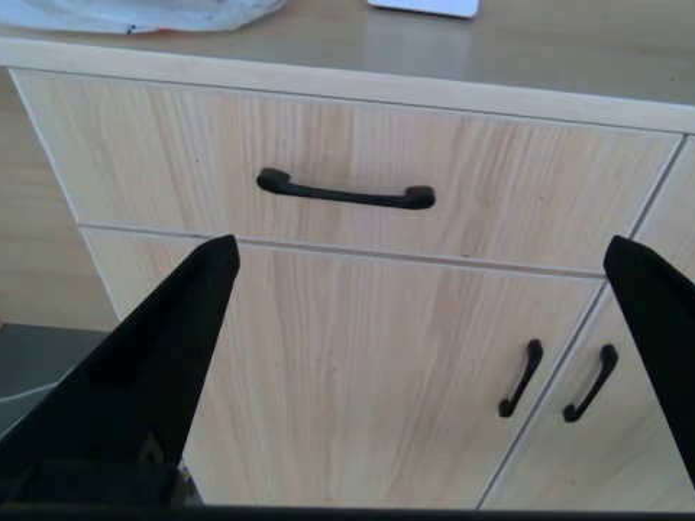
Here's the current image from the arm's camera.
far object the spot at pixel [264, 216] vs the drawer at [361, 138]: The spot at pixel [264, 216].
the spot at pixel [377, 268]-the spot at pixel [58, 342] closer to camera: The spot at pixel [377, 268].
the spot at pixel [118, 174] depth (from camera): 39 centimetres.
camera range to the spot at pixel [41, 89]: 35 centimetres.
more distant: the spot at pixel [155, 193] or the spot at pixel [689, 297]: The spot at pixel [155, 193].
